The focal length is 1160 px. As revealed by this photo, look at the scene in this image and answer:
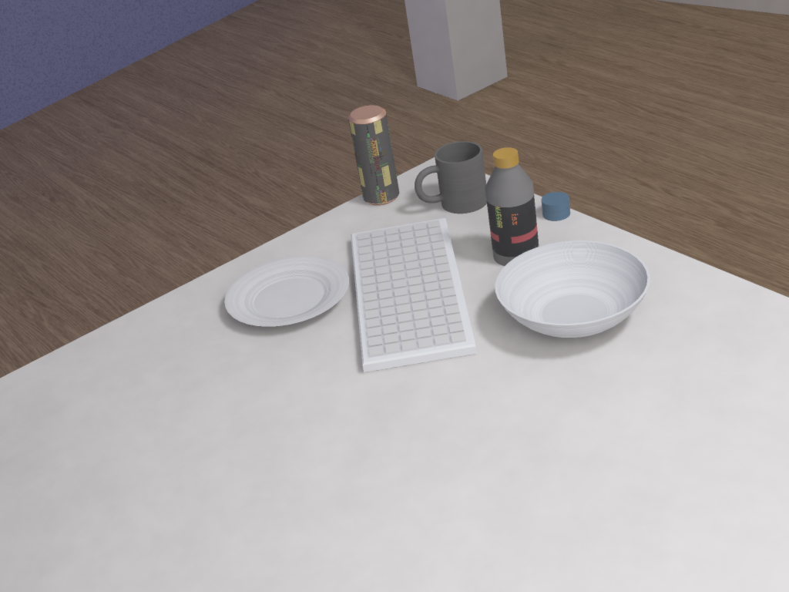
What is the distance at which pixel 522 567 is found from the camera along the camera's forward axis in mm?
1041

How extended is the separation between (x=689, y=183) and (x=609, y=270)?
2030mm

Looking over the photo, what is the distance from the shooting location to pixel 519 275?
1.38 m

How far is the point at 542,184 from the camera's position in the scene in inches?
134.74

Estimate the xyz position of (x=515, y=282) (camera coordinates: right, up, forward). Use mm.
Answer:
(144, 16, 1377)

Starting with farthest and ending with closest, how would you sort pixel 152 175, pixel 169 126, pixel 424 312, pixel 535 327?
pixel 169 126 → pixel 152 175 → pixel 424 312 → pixel 535 327

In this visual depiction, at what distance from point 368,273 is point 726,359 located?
459 mm

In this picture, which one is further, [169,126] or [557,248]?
[169,126]

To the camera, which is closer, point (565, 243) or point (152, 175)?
point (565, 243)

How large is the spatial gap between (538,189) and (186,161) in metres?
1.25

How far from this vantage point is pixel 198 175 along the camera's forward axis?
382.6 centimetres

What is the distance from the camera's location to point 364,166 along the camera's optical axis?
1615 millimetres

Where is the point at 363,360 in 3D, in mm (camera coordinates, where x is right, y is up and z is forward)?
(-35, -73, 1319)

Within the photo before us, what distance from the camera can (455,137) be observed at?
12.379 ft

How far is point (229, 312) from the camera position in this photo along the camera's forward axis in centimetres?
144.2

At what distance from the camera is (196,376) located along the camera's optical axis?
1365mm

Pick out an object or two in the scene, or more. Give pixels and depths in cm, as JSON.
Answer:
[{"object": "plate", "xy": [287, 290], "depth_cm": 148.6}, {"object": "bottle", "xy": [510, 208], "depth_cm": 141.4}]

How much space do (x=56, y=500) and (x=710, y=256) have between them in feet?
6.99
